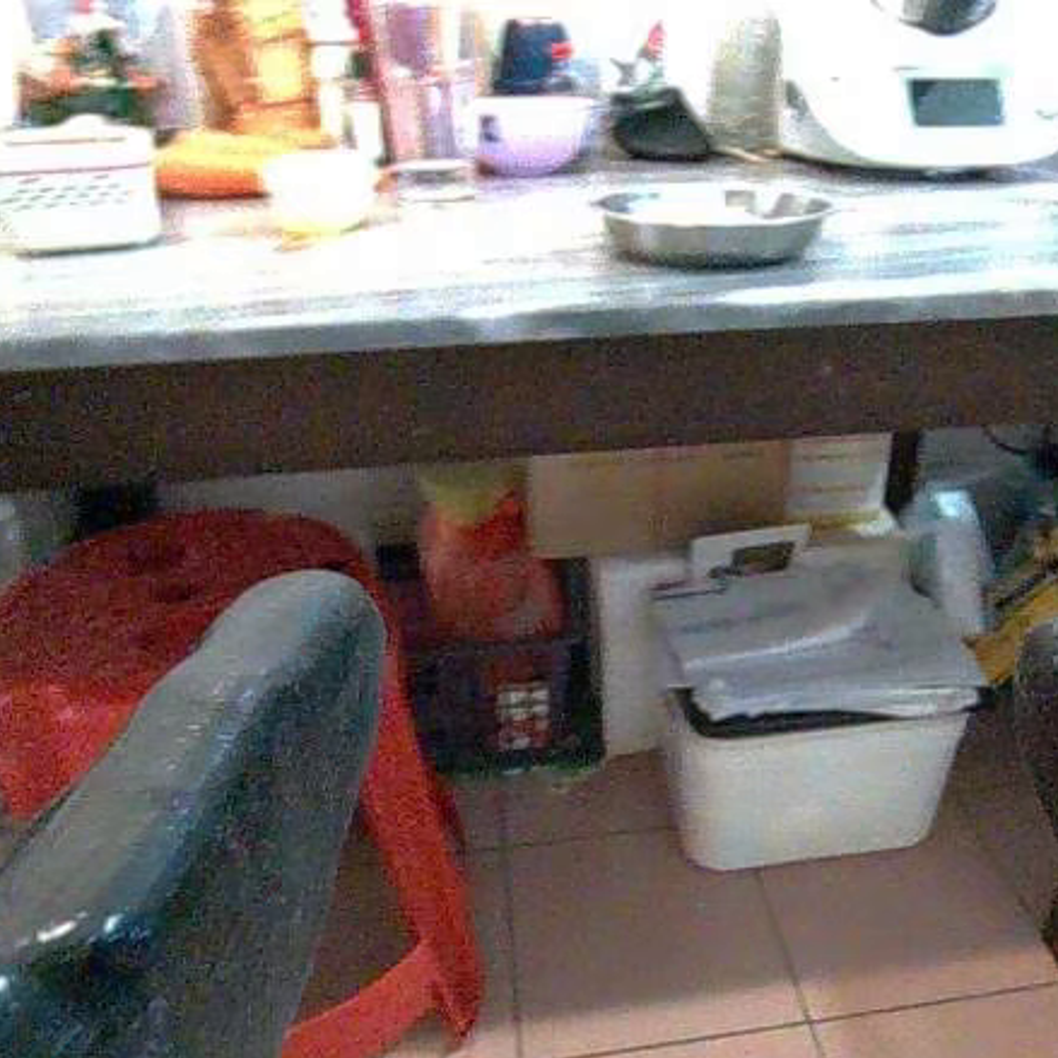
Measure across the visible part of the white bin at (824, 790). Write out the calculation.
Actual size ≈ 30.5 cm
Edge pixels: (671, 781), (940, 797)
Apparent size = √((940 − 671)² + (797 − 781)²) = 269 px
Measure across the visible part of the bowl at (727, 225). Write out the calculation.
Actual size ≈ 12.9 cm
Edge pixels: (606, 225), (820, 225)
Apparent size = 820 − 606 = 214 px
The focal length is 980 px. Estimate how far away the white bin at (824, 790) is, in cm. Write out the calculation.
Depth = focal length × actual size ÷ apparent size = 980 × 30.5 ÷ 269 = 111.1 cm
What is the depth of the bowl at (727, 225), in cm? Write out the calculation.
Depth = focal length × actual size ÷ apparent size = 980 × 12.9 ÷ 214 = 59.1 cm
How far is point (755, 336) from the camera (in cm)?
55.5
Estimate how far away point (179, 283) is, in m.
0.568
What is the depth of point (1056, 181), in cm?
88.5
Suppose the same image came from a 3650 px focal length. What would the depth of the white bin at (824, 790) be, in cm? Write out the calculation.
Depth = focal length × actual size ÷ apparent size = 3650 × 30.5 ÷ 269 = 413.8 cm
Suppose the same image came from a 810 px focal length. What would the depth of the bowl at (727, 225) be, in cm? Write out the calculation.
Depth = focal length × actual size ÷ apparent size = 810 × 12.9 ÷ 214 = 48.8 cm
